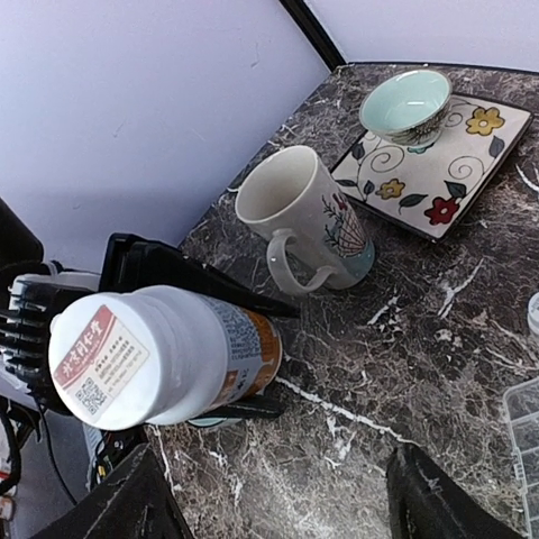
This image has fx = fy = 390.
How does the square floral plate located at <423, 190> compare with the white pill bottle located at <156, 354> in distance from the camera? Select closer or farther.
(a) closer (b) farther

b

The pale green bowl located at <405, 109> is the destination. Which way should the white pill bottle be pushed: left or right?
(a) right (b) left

a

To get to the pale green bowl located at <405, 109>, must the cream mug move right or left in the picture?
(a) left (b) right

b

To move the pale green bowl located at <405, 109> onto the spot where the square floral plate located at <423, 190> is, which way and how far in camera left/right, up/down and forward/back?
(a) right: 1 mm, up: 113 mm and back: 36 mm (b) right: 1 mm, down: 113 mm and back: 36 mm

b

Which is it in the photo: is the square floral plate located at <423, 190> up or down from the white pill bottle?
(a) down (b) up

b

